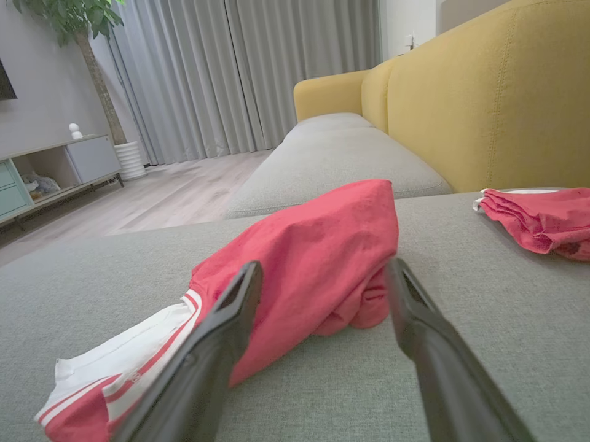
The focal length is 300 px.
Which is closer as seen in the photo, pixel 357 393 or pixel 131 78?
pixel 357 393

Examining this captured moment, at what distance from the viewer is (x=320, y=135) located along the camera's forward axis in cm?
149.5

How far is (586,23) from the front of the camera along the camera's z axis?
475 millimetres

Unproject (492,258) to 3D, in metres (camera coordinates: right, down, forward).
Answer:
(0.199, 0.037, 0.287)

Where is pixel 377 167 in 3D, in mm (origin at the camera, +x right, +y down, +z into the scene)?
(217, -141, 801)

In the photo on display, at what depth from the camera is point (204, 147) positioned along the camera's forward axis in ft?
13.148

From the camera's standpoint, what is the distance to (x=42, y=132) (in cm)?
271.0

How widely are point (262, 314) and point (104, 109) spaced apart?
3.793 metres

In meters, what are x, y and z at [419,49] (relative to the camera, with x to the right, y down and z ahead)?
(0.447, -0.616, 1.097)

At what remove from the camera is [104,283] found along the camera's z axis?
383 mm

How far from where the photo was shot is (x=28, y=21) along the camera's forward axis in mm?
2698

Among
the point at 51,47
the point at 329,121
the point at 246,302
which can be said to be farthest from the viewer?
the point at 51,47

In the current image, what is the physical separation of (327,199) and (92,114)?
12.319 ft

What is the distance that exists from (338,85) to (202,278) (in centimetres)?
280.2

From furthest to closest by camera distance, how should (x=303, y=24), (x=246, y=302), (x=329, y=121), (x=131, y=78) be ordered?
(x=131, y=78) → (x=303, y=24) → (x=329, y=121) → (x=246, y=302)

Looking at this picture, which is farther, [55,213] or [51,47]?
[51,47]

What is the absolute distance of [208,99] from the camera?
3.788 meters

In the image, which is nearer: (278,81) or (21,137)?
(21,137)

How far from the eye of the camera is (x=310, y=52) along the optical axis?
11.488ft

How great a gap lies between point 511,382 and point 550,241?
158 millimetres

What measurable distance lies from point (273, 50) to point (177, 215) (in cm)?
249.5

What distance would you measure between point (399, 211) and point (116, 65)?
4320 mm

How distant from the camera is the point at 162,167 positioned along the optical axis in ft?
12.756
